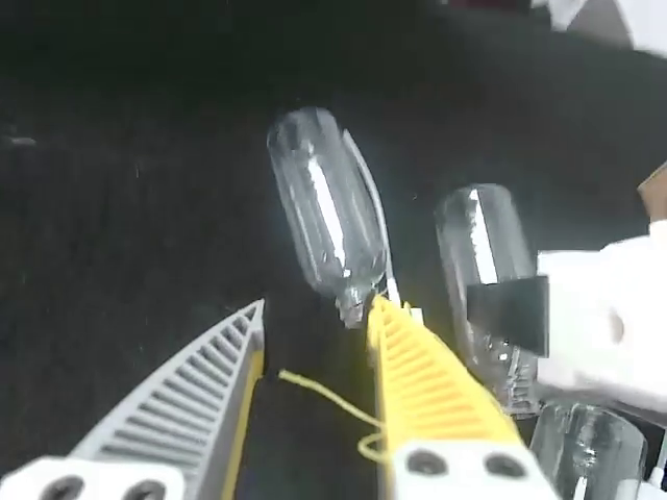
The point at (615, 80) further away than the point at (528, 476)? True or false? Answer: true
